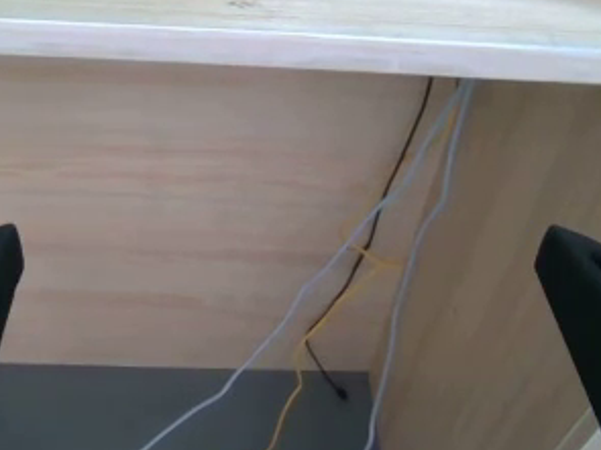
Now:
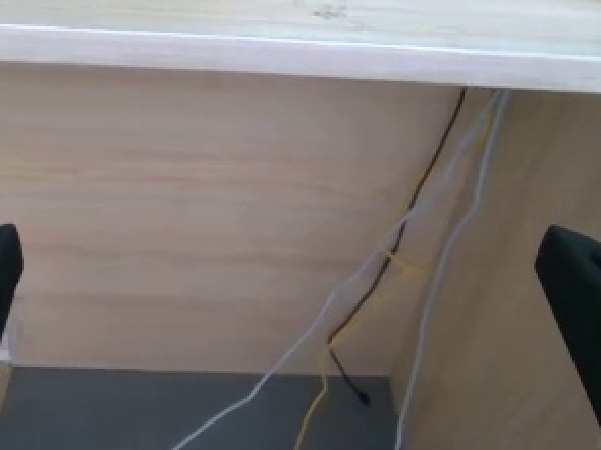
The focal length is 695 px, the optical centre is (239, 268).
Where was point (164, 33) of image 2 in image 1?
[76, 21]
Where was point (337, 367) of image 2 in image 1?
[314, 363]
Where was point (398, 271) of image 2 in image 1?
[370, 267]
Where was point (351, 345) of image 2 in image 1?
[326, 340]
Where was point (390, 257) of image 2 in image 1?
[363, 253]
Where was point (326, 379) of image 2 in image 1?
[302, 375]
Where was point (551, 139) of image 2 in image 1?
[511, 133]
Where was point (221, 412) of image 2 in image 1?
[198, 408]
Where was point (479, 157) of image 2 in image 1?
[447, 152]
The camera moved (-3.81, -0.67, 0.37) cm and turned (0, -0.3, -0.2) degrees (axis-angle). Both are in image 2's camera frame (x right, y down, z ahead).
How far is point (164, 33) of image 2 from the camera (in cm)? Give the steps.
Match in image 1: (76, 21)
Lens distortion: small
Corrected for the turn = (76, 21) rotated by (0, 0.3, 0.2) degrees = (81, 21)
Disparity in x = 81 - 164 = -83 px
Pixels from centre = 81 - 239 = -158 px
Depth = (focal length * move right - pixels from centre * move ahead) / disparity = (695 * (-3.81) - (-158) * 0.37) / (-83) = (-2647.95 - (-58.46)) / (-83) = -2589.49 / (-83) = 31.2 cm
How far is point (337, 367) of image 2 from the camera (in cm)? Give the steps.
Match in image 1: (314, 363)
Lens distortion: small
Corrected for the turn = (314, 363) rotated by (0, 0.3, 0.2) degrees = (317, 363)
Disparity in x = 317 - 337 = -20 px
Pixels from centre = 317 - 239 = 78 px
Depth = (focal length * move right - pixels from centre * move ahead) / disparity = (695 * (-3.81) - 78 * 0.37) / (-20) = (-2647.95 - 28.86) / (-20) = -2676.81 / (-20) = 133.8 cm
